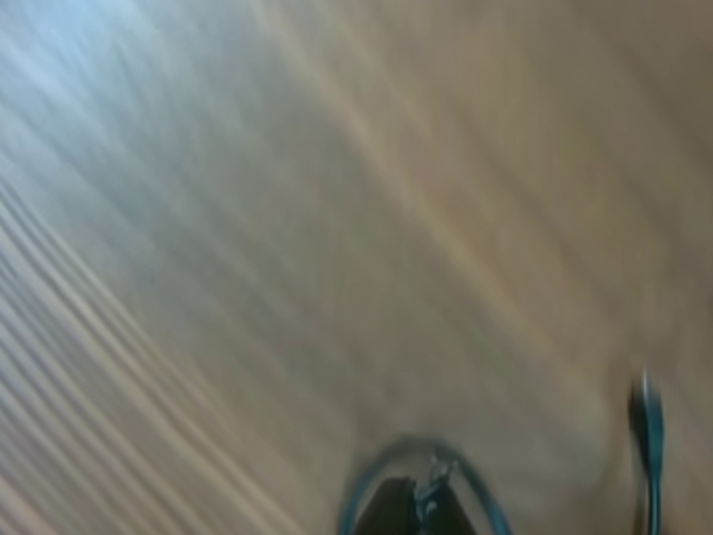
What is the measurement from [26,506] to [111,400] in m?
0.06

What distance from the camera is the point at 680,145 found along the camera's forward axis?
34.7cm

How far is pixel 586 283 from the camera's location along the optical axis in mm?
339

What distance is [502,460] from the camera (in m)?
0.33

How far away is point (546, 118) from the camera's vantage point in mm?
333

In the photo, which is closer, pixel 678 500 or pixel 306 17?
pixel 306 17

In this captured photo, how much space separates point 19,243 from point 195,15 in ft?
0.40

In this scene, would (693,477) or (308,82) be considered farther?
(693,477)

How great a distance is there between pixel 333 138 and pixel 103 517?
7.61 inches

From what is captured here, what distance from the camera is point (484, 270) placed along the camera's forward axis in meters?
0.33

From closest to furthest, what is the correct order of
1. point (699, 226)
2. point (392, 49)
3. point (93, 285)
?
point (93, 285) → point (392, 49) → point (699, 226)

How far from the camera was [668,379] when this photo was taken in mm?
349

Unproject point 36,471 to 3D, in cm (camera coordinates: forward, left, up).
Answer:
(29.5, 13.3, -8.5)

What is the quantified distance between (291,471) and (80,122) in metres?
0.18

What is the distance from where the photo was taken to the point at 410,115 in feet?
1.05

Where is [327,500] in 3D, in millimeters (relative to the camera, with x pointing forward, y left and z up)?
(318, 13, -109)

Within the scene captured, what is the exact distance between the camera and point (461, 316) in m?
0.33

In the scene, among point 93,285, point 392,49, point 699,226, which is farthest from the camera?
point 699,226

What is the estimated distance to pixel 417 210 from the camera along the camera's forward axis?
12.67 inches

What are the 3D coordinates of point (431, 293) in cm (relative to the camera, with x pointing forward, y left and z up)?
(32.4, -3.7, -1.2)

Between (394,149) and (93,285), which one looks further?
(394,149)

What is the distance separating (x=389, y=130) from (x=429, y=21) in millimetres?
56
